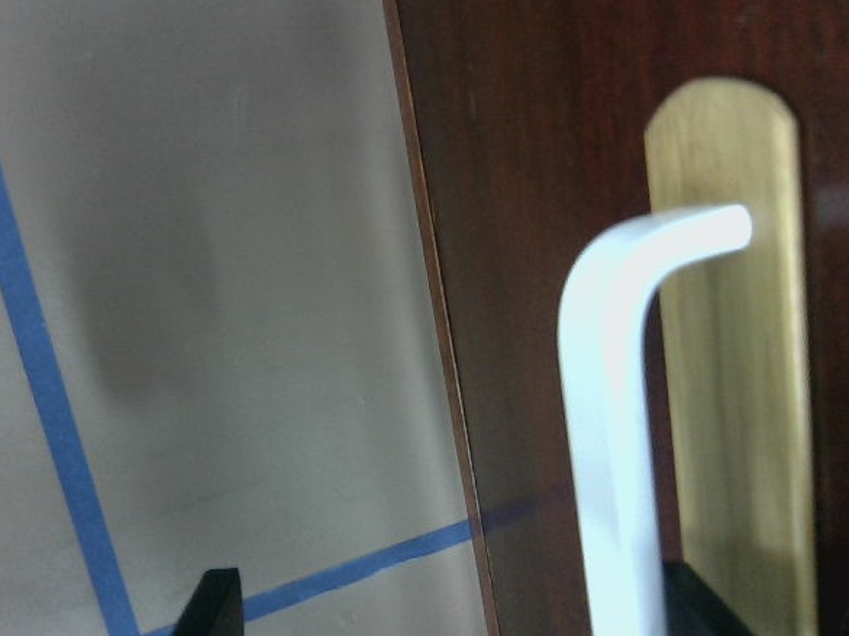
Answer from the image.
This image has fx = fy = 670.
sideways and up-down gripper shift to the handle at pixel [612, 467] = 1.0in right, 1.6in up.
